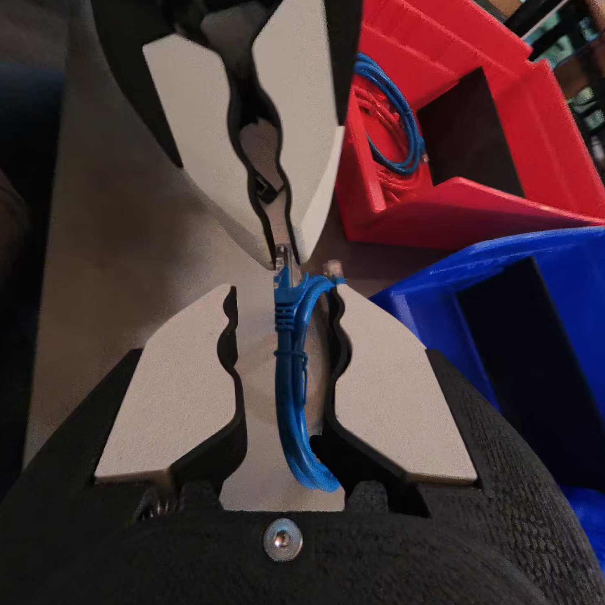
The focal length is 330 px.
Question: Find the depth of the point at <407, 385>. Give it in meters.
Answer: The camera is 0.082 m from the point at <407, 385>.

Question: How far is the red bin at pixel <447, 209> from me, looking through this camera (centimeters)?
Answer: The depth is 24.1 cm.

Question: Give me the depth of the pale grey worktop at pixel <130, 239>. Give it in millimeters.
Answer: 188 mm.

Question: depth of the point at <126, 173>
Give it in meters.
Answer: I'd say 0.199 m.

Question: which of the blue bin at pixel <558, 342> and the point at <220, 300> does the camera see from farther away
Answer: The blue bin at pixel <558, 342>, I'd say.

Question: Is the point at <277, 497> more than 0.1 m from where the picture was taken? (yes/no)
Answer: Yes.

